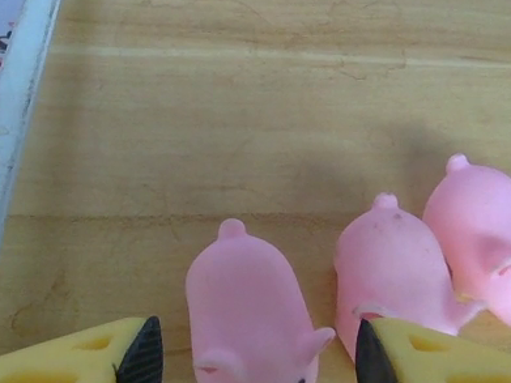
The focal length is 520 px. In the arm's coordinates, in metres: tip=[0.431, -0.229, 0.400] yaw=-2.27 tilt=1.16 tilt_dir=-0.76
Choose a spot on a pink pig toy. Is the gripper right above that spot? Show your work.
Pink pig toy: at (256, 343)
Where the gripper would land: (246, 344)
Error right in the image ≈ 0.002 m
Error up in the image ≈ 0.001 m
Image right, in the arm's axes = (cos(yaw), sin(yaw)) = (cos(-2.27), sin(-2.27)) = (-0.644, -0.765)
Image up, in the arm's axes = (-sin(yaw), cos(yaw)) = (0.765, -0.644)
Move = error right · image right + error up · image up = 0.002 · (-0.644, -0.765) + 0.001 · (0.765, -0.644) = (-0.001, -0.002) m
New position = tip + move = (0.431, -0.229) + (-0.001, -0.002) = (0.430, -0.231) m
Distance to move = √((-0.001)² + (-0.002)²) = 0.002 m
Lined up (within 0.02 m)? 0.002 < 0.02, so yes
